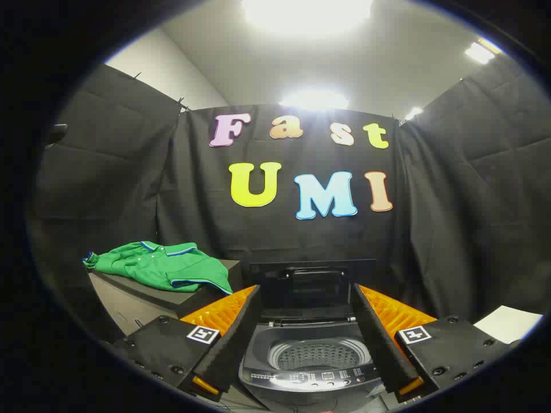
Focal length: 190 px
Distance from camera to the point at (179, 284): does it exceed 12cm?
Yes
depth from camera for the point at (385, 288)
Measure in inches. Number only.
36.4
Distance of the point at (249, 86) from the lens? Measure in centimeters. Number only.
232.7
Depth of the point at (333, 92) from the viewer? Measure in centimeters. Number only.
225.0
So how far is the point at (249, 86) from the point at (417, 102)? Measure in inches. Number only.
104.2
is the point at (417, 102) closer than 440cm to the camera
Yes
